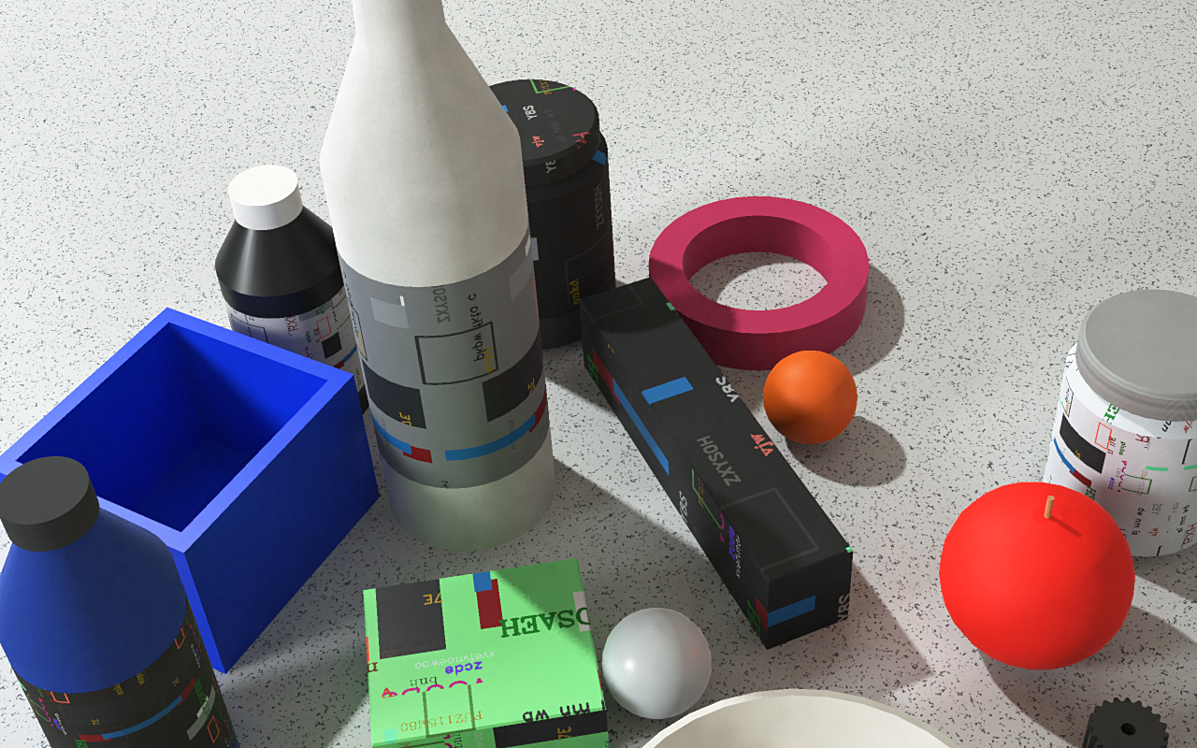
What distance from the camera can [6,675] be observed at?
665 millimetres

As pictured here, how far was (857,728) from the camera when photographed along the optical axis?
0.584 meters

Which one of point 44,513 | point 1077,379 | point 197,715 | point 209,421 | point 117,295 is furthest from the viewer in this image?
point 117,295

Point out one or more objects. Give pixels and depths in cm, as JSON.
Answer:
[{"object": "bottle", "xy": [286, 273], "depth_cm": 69.9}, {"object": "box", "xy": [484, 662], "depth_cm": 62.2}]

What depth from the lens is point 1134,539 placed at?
26.18 inches

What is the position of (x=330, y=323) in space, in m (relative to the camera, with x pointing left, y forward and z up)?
(0.121, 0.723, 0.023)

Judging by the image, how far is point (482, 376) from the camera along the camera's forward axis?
0.636 meters

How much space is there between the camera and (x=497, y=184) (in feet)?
1.928

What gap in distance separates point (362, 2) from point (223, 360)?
21.7 cm

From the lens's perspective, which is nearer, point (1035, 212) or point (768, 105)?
point (1035, 212)

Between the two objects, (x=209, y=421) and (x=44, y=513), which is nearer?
(x=44, y=513)

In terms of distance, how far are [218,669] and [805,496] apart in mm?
252

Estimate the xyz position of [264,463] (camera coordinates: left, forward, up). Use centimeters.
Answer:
(13.4, 64.1, -3.6)

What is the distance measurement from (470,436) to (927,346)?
0.827 feet

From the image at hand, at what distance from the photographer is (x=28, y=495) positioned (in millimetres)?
512

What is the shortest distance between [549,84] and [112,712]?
0.364 meters

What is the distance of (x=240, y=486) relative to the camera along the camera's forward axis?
0.632 metres

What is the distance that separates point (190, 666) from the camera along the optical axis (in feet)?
1.850
